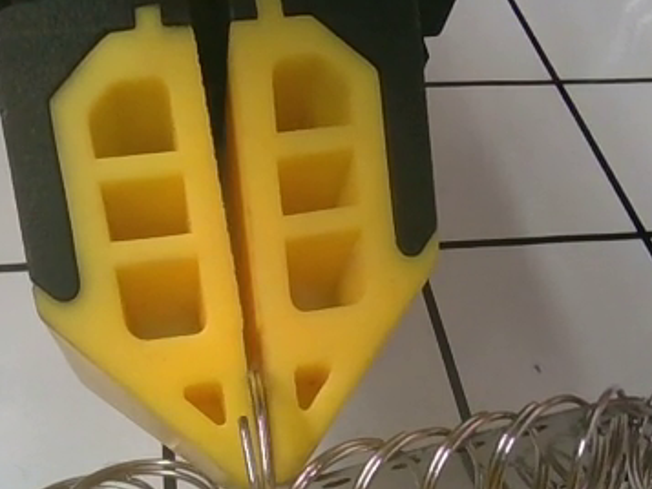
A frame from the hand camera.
The nearer to the camera, of the surface at x=519, y=395 and the surface at x=77, y=291, is the surface at x=77, y=291.
From the surface at x=77, y=291 to the surface at x=519, y=395 it is 7.9 in.
Comparing how far the surface at x=97, y=285 and the surface at x=557, y=203 are from the camera, the nearer is the surface at x=97, y=285.
The surface at x=375, y=41 and the surface at x=73, y=30 sit about 1.6 in from each other.
The surface at x=11, y=239 has a depth from the camera of 10.5 in.
Measured from the camera, the surface at x=375, y=41 is 4.0 in away.
Measured in 3D, the distance from the surface at x=97, y=285 to the surface at x=11, y=239 is 7.8 in.
The surface at x=73, y=30 lies at roughly 3.6 in from the camera.
